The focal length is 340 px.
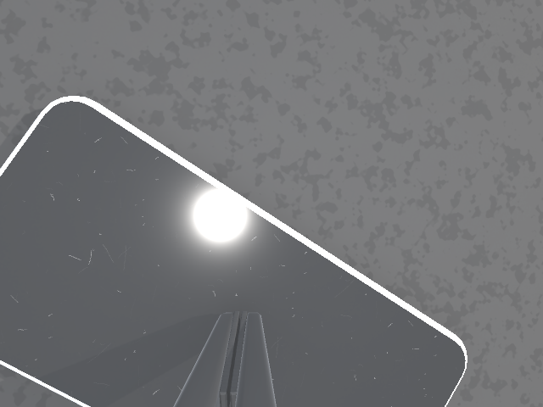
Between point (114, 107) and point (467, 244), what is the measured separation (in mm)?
131

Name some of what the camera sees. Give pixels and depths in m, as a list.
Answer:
- phone (165,270): 0.100 m

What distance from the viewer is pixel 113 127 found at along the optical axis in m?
0.098

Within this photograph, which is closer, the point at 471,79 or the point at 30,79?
the point at 30,79

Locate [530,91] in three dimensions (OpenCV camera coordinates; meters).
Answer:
(0.098, -0.042, 0.128)

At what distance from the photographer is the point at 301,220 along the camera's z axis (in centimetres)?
11.5

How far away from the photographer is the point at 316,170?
116mm

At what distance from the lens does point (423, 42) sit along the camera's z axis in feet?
0.399

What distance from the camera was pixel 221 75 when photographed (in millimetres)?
111

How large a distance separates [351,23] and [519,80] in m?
0.068

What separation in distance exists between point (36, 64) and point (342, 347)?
129 millimetres

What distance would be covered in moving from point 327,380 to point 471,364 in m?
0.059

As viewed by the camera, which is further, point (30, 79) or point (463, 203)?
point (463, 203)

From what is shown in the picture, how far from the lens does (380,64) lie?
119 millimetres

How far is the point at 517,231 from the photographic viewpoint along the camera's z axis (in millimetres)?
128

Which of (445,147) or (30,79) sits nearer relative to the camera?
(30,79)

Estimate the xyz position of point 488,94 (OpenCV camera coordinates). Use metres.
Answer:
(0.081, -0.041, 0.125)

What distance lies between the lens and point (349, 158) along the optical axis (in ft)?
0.386
